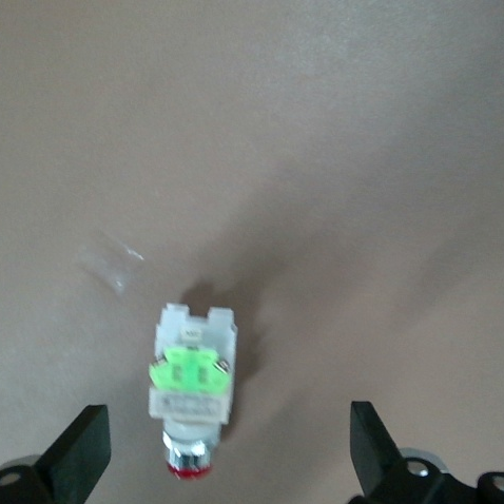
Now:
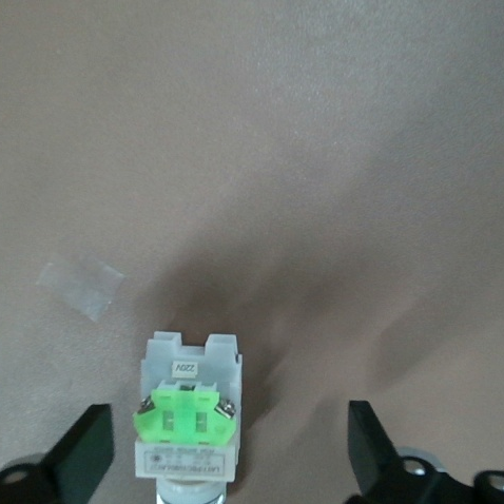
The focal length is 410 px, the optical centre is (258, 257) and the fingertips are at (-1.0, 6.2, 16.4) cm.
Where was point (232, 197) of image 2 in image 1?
[234, 200]
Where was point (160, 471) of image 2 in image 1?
[168, 413]
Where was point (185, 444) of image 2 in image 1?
[189, 392]
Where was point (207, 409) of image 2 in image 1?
[208, 365]
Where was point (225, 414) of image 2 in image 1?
[222, 370]
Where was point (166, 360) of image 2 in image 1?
[176, 326]
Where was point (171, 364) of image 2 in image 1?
[180, 329]
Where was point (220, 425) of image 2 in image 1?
[218, 378]
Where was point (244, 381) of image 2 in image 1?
[237, 347]
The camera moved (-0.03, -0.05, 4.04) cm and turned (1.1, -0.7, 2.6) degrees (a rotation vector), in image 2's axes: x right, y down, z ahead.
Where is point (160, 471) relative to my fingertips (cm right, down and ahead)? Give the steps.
In image 1: (168, 413)
Lens distortion: small
With the camera's turn undone = (168, 413) rotated by (-1.1, 0.7, -2.6) degrees = (180, 426)
Shift in y = 426 - 471 = -45 px
Pixels from centre = 426 - 257 = 169 px
Depth = (focal length · move down - pixels from centre · move ahead) / shift = (410 · (-0.05) - 169 · 4.04) / (-45) = (-20.5 - 682.76) / (-45) = -703.26 / (-45) = 15.6 cm
Right of the camera = (x - centre x) · depth / focal length = (160 - 258) · 15.6 / 410 = -3.7 cm
Down from the camera = (y - centre y) · depth / focal length = (471 - 257) · 15.6 / 410 = 8.1 cm
From the fingertips = (right, down, depth) - fingertips = (-3.7, 8.1, 15.6) - (-1.0, 6.2, 16.4) = (-2.7, 1.9, -0.8) cm
Would closing now pinch that exact spot? no
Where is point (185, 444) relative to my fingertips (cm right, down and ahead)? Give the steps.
In image 1: (189, 392)
Lens distortion: small
With the camera's turn undone = (189, 392) rotated by (-1.1, 0.7, -2.6) degrees = (200, 403)
Shift in y = 403 - 444 = -41 px
Pixels from centre = 403 - 257 = 146 px
Depth = (focal length · move down - pixels from centre · move ahead) / shift = (410 · (-0.05) - 146 · 4.04) / (-41) = (-20.5 - 589.84) / (-41) = -610.34 / (-41) = 14.9 cm
Right of the camera = (x - centre x) · depth / focal length = (185 - 258) · 14.9 / 410 = -2.7 cm
Down from the camera = (y - centre y) · depth / focal length = (444 - 257) · 14.9 / 410 = 6.8 cm
From the fingertips = (right, down, depth) - fingertips = (-2.7, 6.8, 14.9) - (-1.0, 6.2, 16.4) = (-1.7, 0.6, -1.5) cm
Would closing now pinch that exact spot? yes
